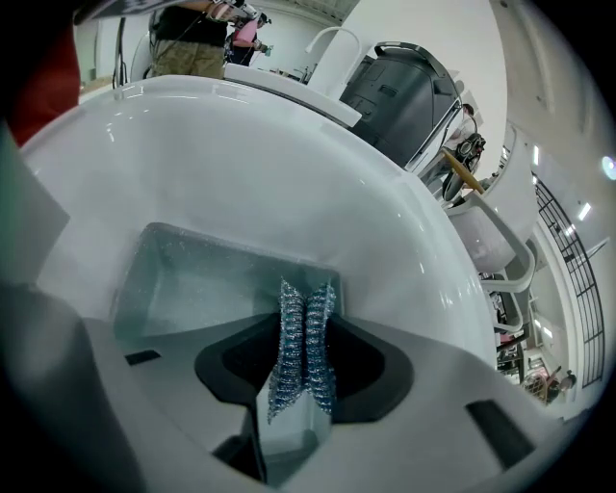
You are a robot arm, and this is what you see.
Operator: Tell me how far into the scene the spot at pixel (x=356, y=134) sits, measured from the camera. In inches, please. Return JSON.
Robot: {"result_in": 28.4}
Operator: The spot at pixel (x=380, y=119) is how far from the camera in inches? Return JSON.
Robot: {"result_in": 23.4}
Operator: Which of the spot at pixel (x=379, y=125) or the spot at pixel (x=381, y=152) is the shorter distance from the camera? Return JSON.
Robot: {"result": "spot at pixel (x=379, y=125)"}
